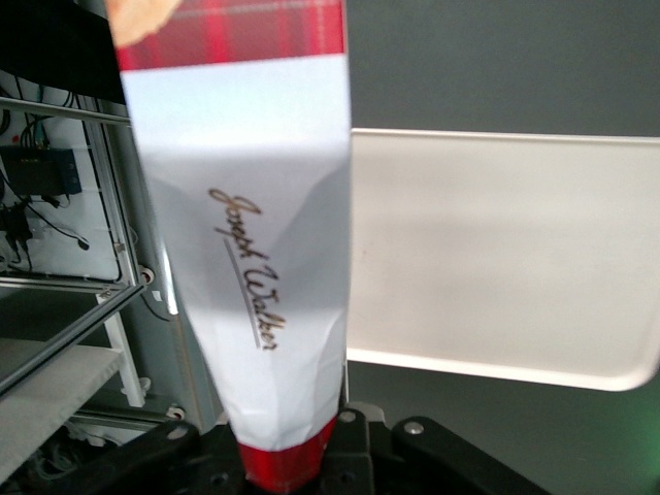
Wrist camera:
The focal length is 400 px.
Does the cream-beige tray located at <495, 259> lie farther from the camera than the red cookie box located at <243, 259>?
yep

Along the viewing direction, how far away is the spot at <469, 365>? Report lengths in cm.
45.9 cm

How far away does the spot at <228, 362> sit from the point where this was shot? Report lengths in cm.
7.1 cm

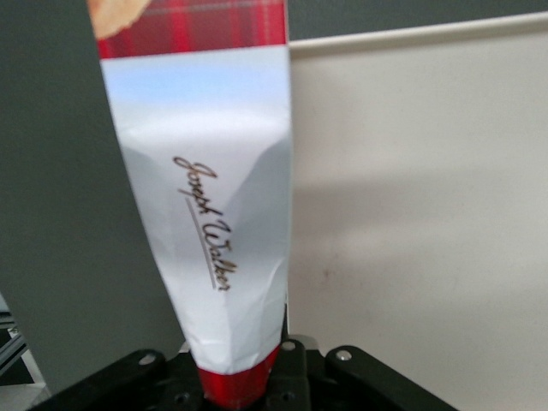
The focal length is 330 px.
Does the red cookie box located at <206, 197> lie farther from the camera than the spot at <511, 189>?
nope

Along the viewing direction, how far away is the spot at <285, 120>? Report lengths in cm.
6.1 cm

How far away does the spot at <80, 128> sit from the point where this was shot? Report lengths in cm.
19.2 cm

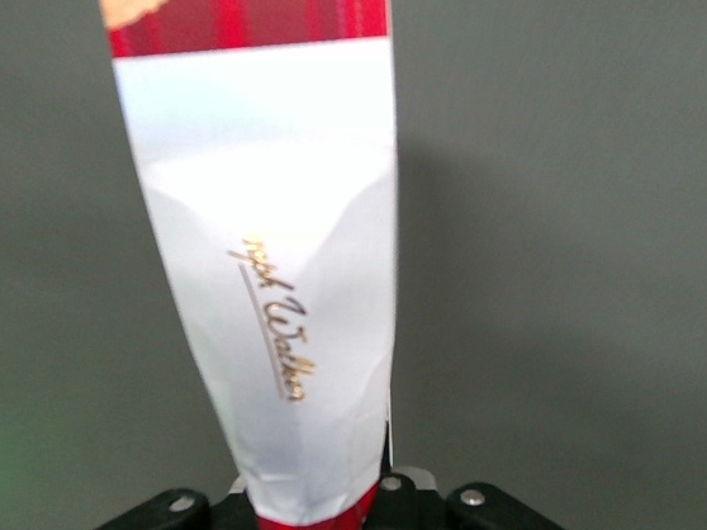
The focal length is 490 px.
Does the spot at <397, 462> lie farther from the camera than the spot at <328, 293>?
yep

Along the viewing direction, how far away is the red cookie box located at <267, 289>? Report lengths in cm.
6.7 cm

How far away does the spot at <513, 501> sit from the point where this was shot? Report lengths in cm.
10.5 cm

